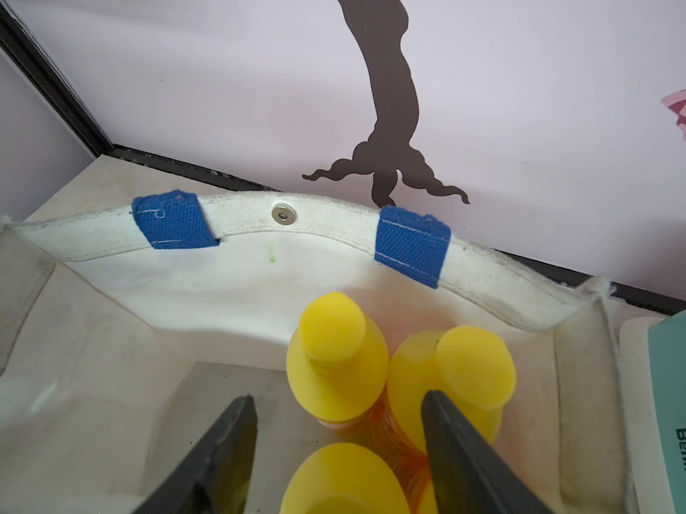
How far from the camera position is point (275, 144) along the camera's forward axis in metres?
0.45

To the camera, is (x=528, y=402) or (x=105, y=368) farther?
(x=105, y=368)

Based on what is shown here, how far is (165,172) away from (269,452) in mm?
470

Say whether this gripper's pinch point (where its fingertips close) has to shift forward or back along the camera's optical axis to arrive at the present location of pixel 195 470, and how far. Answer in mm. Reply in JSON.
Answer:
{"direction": "back", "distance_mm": 31}

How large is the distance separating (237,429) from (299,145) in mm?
408

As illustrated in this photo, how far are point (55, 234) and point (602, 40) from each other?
0.42m

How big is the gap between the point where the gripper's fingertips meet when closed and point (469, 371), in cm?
4.8

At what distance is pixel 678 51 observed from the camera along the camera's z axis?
233 mm

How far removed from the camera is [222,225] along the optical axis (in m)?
0.18

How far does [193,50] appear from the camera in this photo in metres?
0.37

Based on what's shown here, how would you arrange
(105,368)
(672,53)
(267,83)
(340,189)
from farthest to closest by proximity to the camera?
(340,189) > (267,83) > (672,53) > (105,368)

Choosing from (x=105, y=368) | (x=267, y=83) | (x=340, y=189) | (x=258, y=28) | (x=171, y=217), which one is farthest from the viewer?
(x=340, y=189)

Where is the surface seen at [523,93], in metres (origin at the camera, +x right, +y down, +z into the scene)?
(0.183, -0.155, 0.290)

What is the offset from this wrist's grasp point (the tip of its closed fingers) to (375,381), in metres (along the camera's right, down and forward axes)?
(0.016, 0.009, 0.046)

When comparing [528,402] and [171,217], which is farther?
[171,217]

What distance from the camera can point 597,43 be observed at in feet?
0.80

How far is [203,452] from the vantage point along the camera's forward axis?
0.07m

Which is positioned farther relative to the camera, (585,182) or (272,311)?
(585,182)

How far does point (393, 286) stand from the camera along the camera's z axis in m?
0.18

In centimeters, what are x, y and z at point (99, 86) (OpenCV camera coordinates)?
(-41.3, -27.0, 47.3)

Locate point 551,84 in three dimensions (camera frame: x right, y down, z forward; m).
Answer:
(0.202, -0.157, 0.277)

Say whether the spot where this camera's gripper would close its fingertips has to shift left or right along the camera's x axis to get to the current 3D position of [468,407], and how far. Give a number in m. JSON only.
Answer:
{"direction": "right", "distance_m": 0.044}

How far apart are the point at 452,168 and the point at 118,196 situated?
1.801 ft

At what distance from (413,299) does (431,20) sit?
0.26 metres

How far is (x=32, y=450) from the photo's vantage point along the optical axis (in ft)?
0.54

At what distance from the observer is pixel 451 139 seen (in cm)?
35.3

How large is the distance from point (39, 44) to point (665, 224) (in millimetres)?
917
